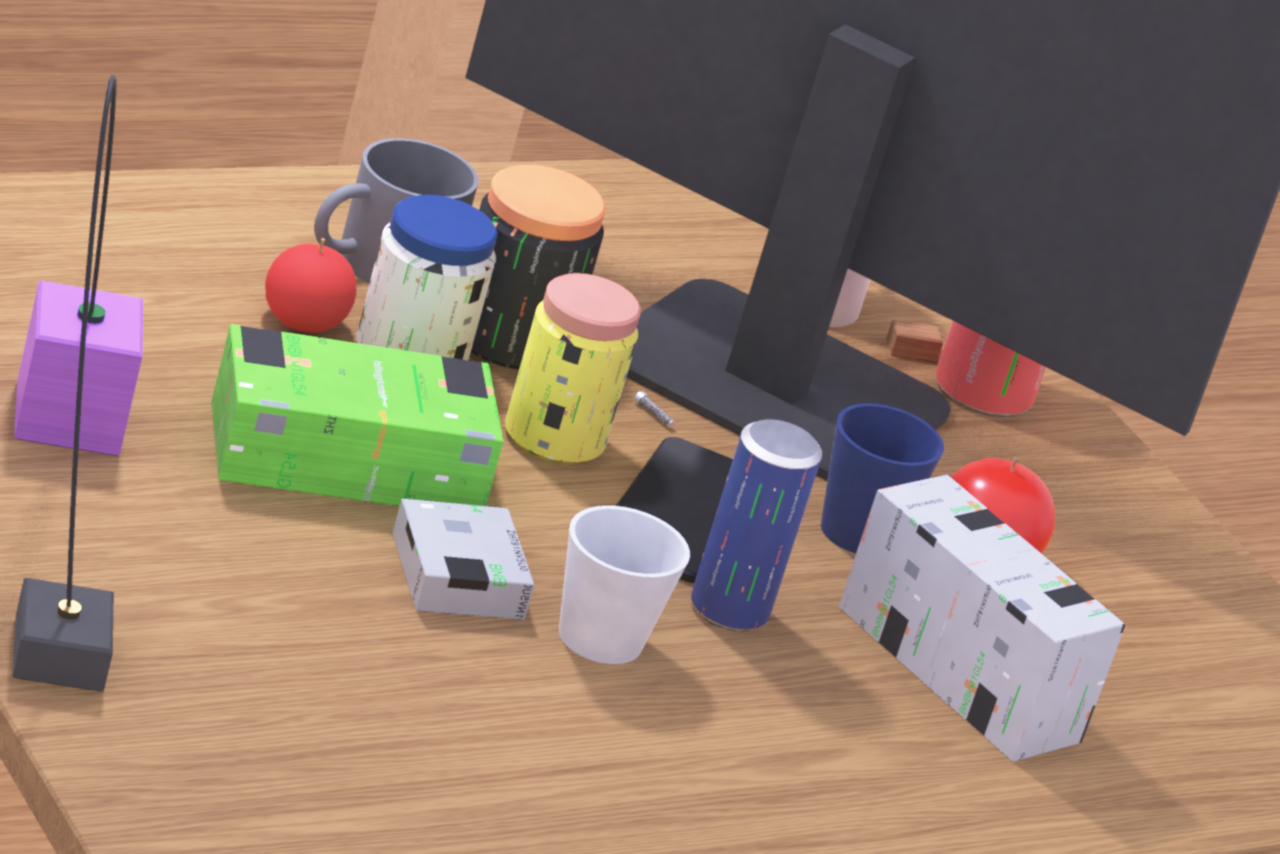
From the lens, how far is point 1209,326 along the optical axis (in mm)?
3001

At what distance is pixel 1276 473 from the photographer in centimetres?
523.6

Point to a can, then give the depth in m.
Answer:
[756,525], 2.856 m

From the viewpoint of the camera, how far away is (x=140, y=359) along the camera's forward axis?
285.3 cm

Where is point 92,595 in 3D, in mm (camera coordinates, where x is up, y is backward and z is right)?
(-101, -2695, -327)

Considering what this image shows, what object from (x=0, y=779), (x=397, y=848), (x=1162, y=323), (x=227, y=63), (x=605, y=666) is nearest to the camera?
(x=397, y=848)

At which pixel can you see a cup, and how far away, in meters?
(617, 581), 2.788 meters

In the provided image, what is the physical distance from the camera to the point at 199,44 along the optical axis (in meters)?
5.465

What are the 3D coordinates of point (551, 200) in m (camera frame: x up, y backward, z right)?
(0.154, -3.079, -0.060)

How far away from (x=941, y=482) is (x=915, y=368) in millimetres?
333

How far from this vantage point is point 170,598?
9.087 feet

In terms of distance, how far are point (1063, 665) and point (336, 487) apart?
48.1 centimetres

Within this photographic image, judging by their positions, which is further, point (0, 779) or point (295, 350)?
point (0, 779)

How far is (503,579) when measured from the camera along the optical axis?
283.1 centimetres

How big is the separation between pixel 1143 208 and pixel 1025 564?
27.5 centimetres

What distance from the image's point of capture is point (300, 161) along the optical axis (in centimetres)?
527.7

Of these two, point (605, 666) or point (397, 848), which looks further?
point (605, 666)

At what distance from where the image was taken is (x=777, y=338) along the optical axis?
3.137 m

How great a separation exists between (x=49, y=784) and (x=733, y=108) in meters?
0.797
